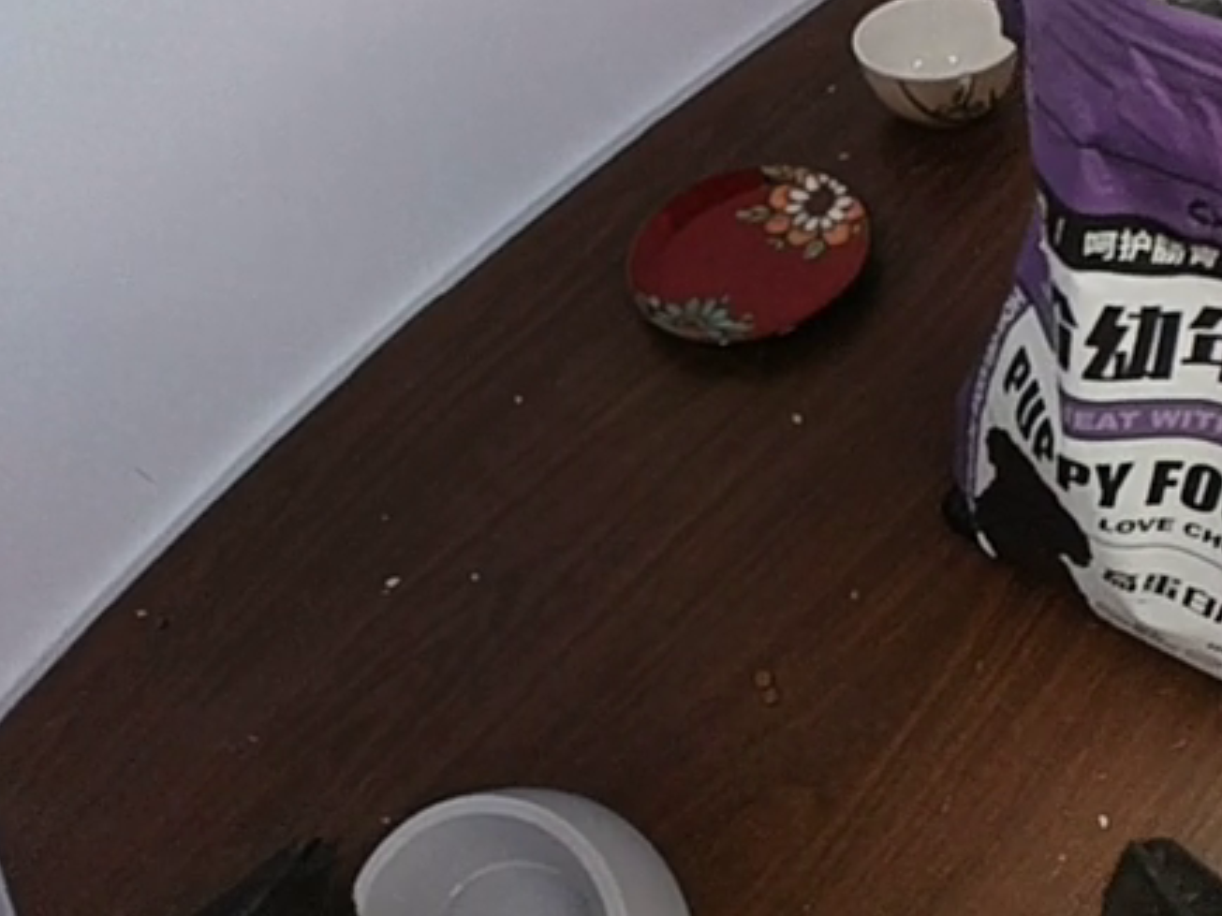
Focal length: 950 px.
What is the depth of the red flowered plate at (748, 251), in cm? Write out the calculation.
Real span ≈ 15.5 cm
Opposite edges: (630, 255), (869, 255)
Apparent span = 869 - 630 = 239 px
Depth = focal length * real span / apparent span = 950 * 15.5 / 239 = 61.6 cm
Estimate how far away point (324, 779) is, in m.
0.457
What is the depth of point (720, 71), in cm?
75.2
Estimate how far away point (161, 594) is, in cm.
56.7
